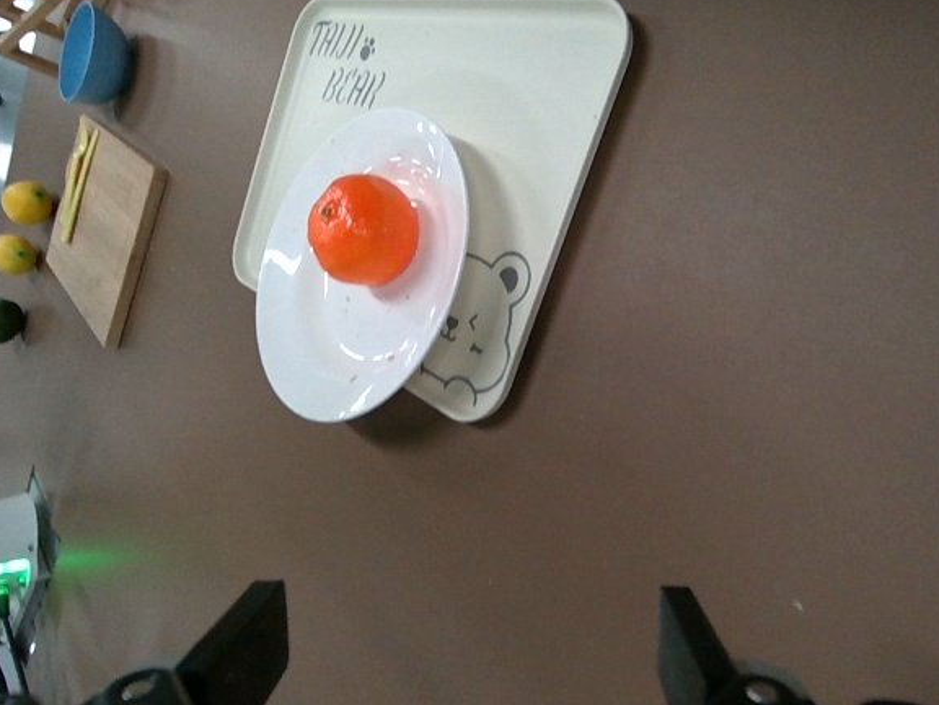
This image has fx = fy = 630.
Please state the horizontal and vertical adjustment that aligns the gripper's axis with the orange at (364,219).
Left: 8.8 cm, up: 12.8 cm.
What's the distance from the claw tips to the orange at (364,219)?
Around 30.8 cm.
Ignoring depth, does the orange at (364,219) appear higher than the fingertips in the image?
Yes.
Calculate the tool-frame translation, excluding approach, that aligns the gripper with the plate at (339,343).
Left: 12.4 cm, up: 4.2 cm.
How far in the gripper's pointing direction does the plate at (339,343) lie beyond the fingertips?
Around 32.9 cm.
